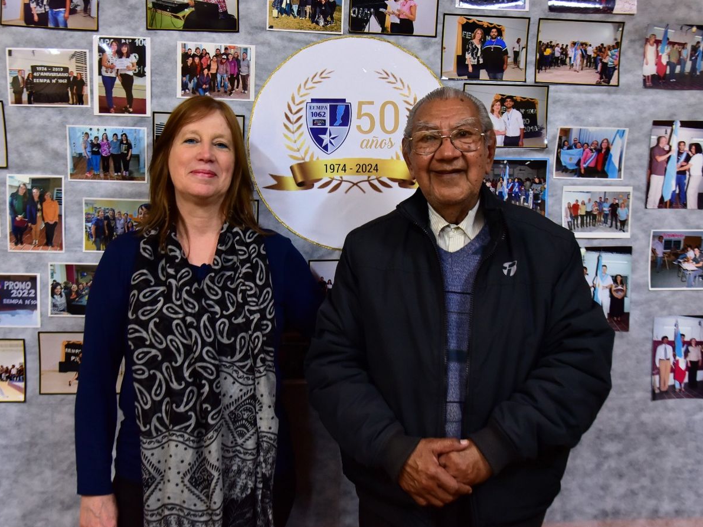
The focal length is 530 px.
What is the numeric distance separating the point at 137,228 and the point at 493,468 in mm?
977

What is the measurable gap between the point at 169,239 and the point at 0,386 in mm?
821

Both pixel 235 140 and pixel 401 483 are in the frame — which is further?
pixel 235 140

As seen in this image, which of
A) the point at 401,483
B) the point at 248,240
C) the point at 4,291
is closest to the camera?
the point at 401,483

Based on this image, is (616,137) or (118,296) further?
(616,137)

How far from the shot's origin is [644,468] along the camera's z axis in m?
1.82

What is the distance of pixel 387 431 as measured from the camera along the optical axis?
1.08 metres

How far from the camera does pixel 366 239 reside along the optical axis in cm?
124

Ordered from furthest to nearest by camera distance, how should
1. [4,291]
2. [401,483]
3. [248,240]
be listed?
[4,291], [248,240], [401,483]

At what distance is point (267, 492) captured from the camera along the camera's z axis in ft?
4.13

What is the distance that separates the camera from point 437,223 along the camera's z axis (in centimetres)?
124

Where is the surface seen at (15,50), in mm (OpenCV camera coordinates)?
(-973, -616, 1512)

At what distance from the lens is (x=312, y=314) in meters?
1.39

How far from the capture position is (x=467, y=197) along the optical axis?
1.19 meters

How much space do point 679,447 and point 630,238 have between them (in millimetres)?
725

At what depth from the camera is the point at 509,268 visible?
1.16 m

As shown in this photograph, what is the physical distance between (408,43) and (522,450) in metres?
1.20

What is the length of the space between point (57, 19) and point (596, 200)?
5.65ft

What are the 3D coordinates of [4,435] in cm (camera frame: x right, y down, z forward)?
(-106, 53, 158)

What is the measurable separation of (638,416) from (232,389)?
4.51ft

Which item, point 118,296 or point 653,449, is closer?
point 118,296

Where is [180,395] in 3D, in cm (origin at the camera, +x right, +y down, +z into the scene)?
(-38, 30, 117)

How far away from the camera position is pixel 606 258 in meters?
1.77
